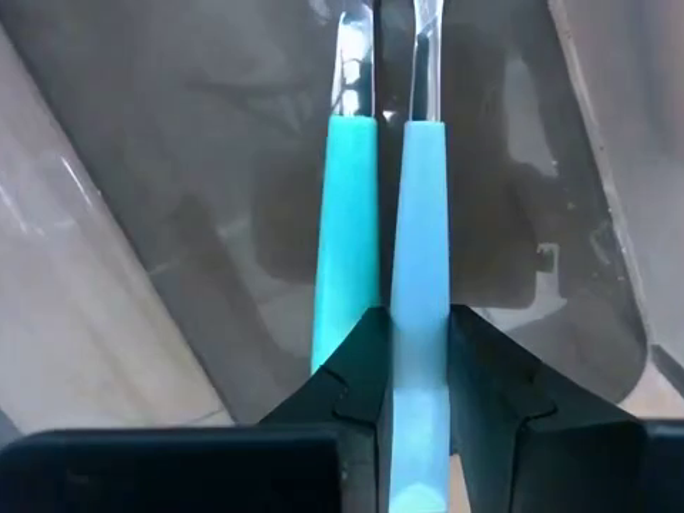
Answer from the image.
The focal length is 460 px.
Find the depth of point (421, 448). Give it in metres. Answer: 0.094
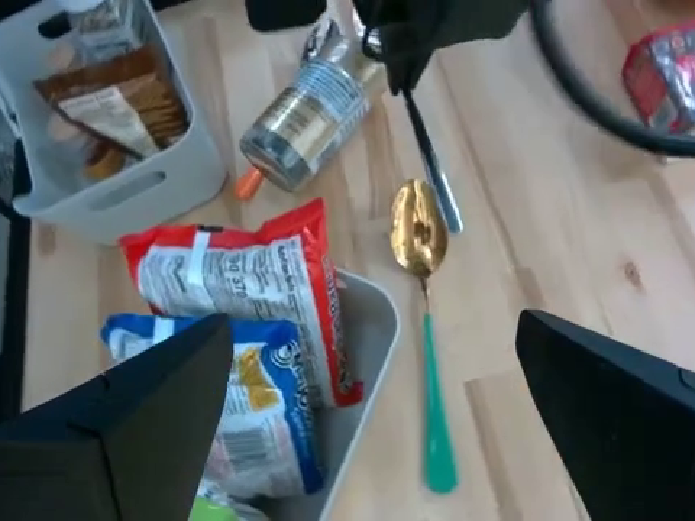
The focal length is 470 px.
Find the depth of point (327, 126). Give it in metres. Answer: 0.333
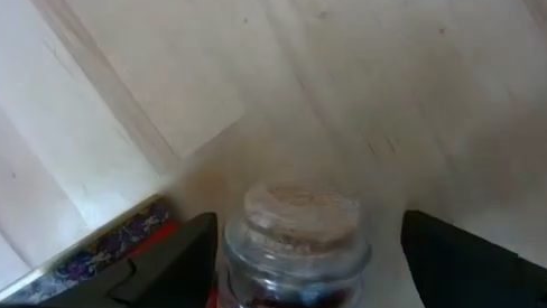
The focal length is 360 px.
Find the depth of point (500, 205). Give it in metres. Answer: 0.096
